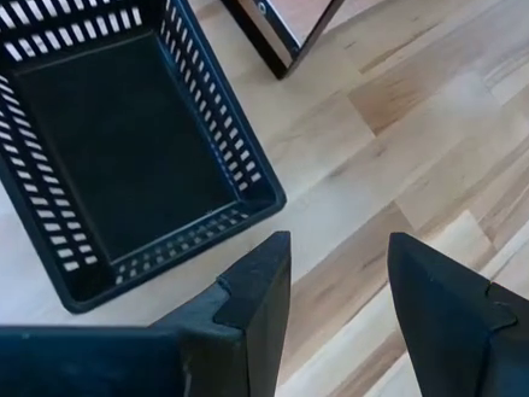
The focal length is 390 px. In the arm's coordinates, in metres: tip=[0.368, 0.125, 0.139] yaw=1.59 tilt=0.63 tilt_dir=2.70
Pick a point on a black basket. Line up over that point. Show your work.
Black basket: at (124, 151)
Going straight down, the gripper lands at: (255, 258)
Gap right in the picture ≈ -0.082 m
Gap up in the picture ≈ 0.063 m
Picture right, in the arm's axes = (cos(yaw), sin(yaw)) = (cos(1.59), sin(1.59)) = (-0.019, 1.000)
Picture up, in the arm's axes = (-sin(yaw), cos(yaw)) = (-1.000, -0.019)
Move = gap right * picture right + gap up * picture up = -0.082 * (-0.019, 1.000) + 0.063 * (-1.000, -0.019) = (-0.061, -0.083) m
New position = tip + move = (0.368, 0.125) + (-0.061, -0.083) = (0.307, 0.042) m
Length of the move = sqrt((-0.061)^2 + (-0.083)^2) = 0.103 m
Lined up already (within 0.02 m)? 0.103 >= 0.02, so no
